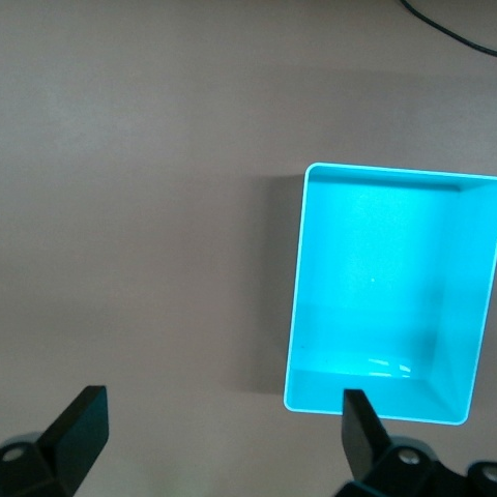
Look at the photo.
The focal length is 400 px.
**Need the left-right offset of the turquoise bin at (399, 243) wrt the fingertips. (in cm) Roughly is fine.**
Probably 21 centimeters right.

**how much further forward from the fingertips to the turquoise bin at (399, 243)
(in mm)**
Approximately 392 millimeters.

